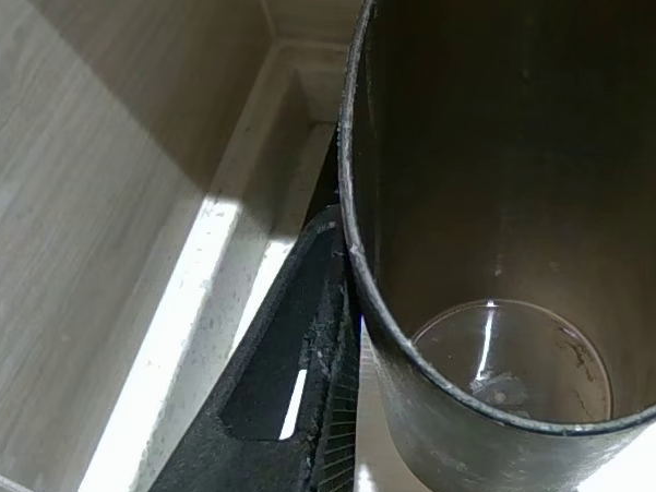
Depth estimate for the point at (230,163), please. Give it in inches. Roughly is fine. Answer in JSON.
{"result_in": 14}
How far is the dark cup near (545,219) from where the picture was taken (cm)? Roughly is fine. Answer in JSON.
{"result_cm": 14}
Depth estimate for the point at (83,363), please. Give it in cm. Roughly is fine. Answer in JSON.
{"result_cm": 26}
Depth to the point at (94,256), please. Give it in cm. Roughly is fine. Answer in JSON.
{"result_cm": 26}
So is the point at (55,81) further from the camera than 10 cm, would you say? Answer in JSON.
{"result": true}
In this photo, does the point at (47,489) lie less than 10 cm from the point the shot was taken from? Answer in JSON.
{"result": false}
